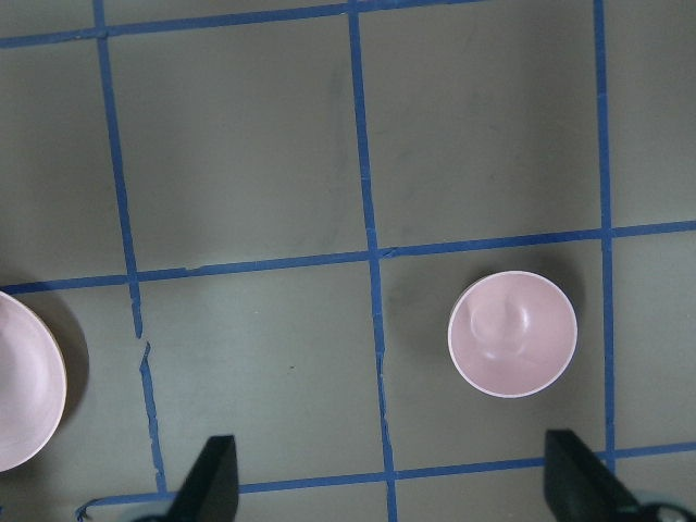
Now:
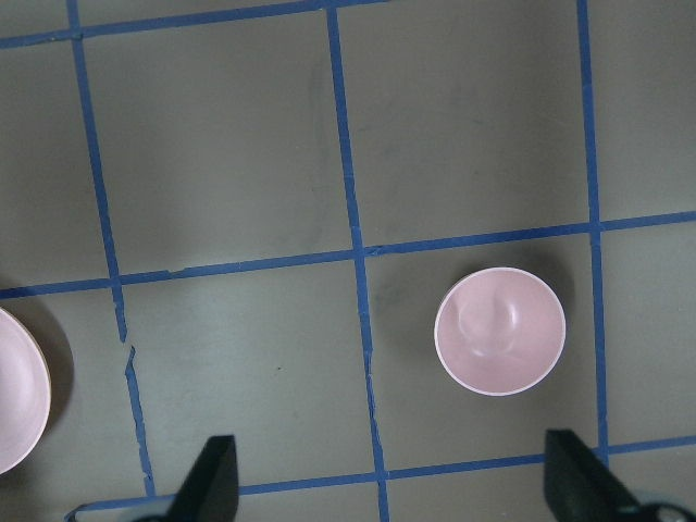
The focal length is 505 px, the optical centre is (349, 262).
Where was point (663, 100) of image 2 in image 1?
[676, 110]
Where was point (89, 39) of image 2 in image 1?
[114, 38]
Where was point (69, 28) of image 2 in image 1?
[94, 27]
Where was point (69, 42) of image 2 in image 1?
[94, 41]
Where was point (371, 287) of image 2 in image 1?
[385, 288]
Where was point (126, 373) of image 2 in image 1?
[141, 369]
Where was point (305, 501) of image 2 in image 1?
[314, 500]
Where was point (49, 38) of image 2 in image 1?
[74, 37]
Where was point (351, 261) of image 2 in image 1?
[366, 262]
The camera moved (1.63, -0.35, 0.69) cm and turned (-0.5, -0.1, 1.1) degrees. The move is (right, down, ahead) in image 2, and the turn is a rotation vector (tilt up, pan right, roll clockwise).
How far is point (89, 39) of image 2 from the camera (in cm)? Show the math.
In image 1: (114, 38)
Lens distortion: small
With the camera's turn undone = (114, 38) rotated by (0.5, 0.1, -1.1) degrees = (110, 37)
Shift in x = 110 - 89 = 21 px
Pixels from centre = 110 - 349 = -239 px
Depth = (focal length * move right - pixels from centre * move ahead) / shift = (505 * 1.63 - (-239) * 0.69) / 21 = (823.15 - (-164.91)) / 21 = 988.06 / 21 = 47.1 cm
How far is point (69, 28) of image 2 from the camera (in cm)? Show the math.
In image 1: (94, 27)
Lens distortion: small
With the camera's turn undone = (94, 27) rotated by (0.5, 0.1, -1.1) degrees = (90, 27)
Shift in x = 90 - 69 = 21 px
Pixels from centre = 90 - 349 = -259 px
Depth = (focal length * move right - pixels from centre * move ahead) / shift = (505 * 1.63 - (-259) * 0.69) / 21 = (823.15 - (-178.71)) / 21 = 1001.86 / 21 = 47.7 cm
